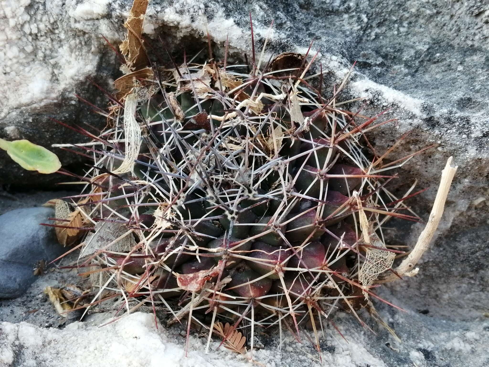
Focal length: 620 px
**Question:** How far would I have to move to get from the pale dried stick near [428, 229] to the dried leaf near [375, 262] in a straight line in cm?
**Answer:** 1.9

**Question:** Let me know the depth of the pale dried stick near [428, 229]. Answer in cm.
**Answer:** 18.4

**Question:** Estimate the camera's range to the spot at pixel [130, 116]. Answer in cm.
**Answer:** 18.8

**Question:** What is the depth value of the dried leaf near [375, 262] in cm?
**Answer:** 18.4

